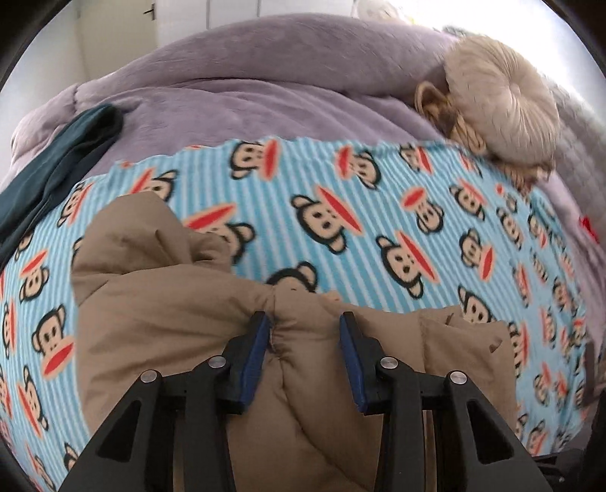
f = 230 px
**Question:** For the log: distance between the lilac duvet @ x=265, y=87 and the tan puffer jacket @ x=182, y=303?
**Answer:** About 49.3 centimetres, straight-line.

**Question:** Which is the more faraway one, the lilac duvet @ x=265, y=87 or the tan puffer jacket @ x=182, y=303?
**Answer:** It's the lilac duvet.

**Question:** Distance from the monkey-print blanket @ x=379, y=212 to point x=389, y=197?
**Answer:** Roughly 3.6 centimetres.

